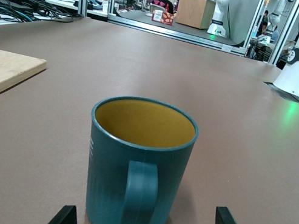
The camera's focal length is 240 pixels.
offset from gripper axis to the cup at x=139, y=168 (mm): 3 left, then 38 up
